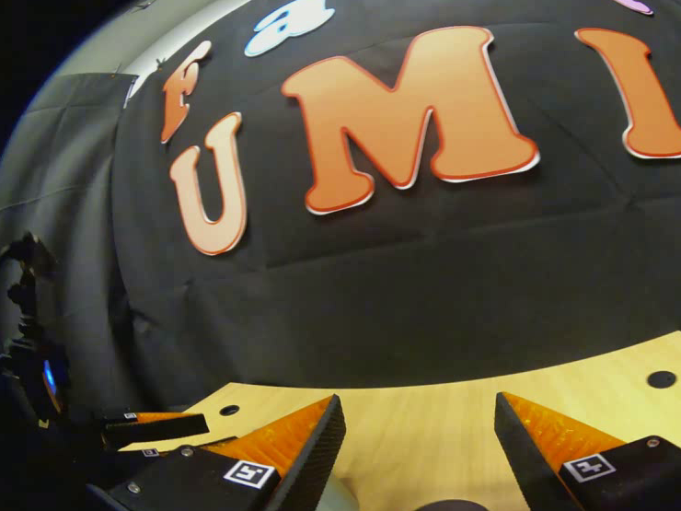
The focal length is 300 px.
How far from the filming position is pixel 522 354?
387 millimetres

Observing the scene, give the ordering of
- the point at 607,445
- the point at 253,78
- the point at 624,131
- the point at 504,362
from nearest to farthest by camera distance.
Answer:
1. the point at 607,445
2. the point at 624,131
3. the point at 504,362
4. the point at 253,78

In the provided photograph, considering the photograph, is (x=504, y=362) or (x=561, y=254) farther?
(x=504, y=362)

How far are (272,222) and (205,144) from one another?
29.3 cm

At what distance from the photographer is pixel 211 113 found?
1.839ft

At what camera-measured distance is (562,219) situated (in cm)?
32.0

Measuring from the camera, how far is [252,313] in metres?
0.613

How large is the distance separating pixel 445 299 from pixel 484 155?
251 mm

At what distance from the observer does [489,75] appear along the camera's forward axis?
314 millimetres

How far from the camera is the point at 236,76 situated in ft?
1.693

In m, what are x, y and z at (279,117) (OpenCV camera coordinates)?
(-0.125, -0.280, 0.478)

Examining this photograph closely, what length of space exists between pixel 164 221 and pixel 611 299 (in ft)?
3.275

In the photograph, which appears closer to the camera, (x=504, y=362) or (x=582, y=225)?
(x=582, y=225)

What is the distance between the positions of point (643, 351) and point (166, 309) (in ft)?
3.825

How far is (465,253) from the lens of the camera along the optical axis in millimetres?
396

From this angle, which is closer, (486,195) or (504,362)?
(486,195)

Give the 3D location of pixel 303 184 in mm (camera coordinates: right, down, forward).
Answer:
(-66, -134, 484)

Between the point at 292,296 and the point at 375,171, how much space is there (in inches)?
11.71

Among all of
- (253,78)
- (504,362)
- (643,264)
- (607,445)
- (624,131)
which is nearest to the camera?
(607,445)

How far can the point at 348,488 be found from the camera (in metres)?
0.243

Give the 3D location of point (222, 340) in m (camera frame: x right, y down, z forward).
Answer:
(-0.317, 0.235, 0.697)

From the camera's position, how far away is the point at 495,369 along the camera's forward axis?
1.353ft

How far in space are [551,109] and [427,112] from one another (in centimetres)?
18.2
